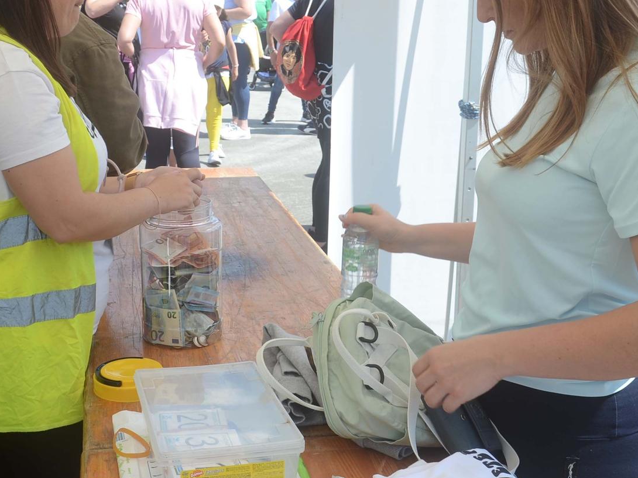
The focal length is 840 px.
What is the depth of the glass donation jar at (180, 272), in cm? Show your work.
Opposite edges: (201, 199), (201, 347)
Actual size ≈ 32.4 cm
Size in pixels = 347 - 199 = 148 px
Depth = focal length · actual size / size in pixels = 840 · 32.4 / 148 = 183.9 cm
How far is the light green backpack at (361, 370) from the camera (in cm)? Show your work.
Opposite edges: (263, 329), (412, 380)
Actual size ≈ 25.5 cm
Size in pixels = √((412 - 263)² + (380 - 329)²) = 157 px
Depth = focal length · actual size / size in pixels = 840 · 25.5 / 157 = 136.4 cm
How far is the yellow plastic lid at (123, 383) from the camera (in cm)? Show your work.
Opposite edges: (96, 367), (161, 367)
Actual size ≈ 12.4 cm
Size in pixels = 161 - 96 = 65 px
Depth = focal length · actual size / size in pixels = 840 · 12.4 / 65 = 160.2 cm
